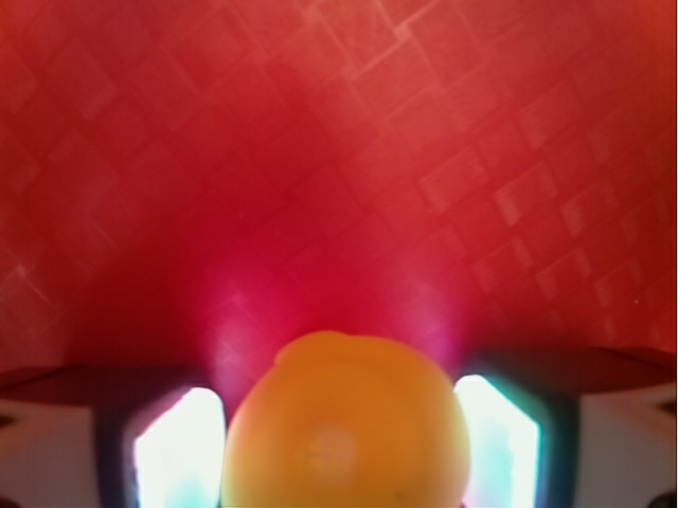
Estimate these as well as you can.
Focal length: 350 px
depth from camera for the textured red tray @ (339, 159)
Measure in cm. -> 4.9cm
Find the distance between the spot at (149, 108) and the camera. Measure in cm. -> 4.5cm
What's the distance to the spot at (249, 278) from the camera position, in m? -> 0.054m
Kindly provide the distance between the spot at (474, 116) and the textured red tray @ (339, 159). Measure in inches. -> 0.8in
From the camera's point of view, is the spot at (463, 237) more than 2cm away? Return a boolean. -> true
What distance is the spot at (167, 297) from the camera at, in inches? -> 2.1in
